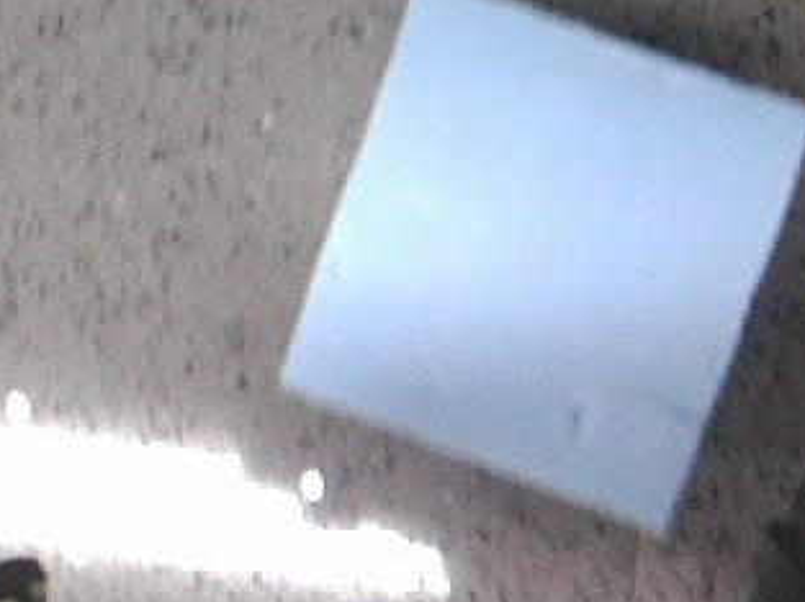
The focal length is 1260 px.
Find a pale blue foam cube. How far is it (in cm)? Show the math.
Location: (556, 222)
Edge pixels: (472, 459), (620, 42)
Size in pixels = √((620 − 472)² + (459 − 42)²) = 442 px
Physical size ≈ 6.3 cm
Distance from the camera = focal length × physical size / size in pixels = 1260 × 6.3 / 442 = 18.0 cm
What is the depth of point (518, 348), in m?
0.180
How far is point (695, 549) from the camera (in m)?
0.235
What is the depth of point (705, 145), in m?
0.178
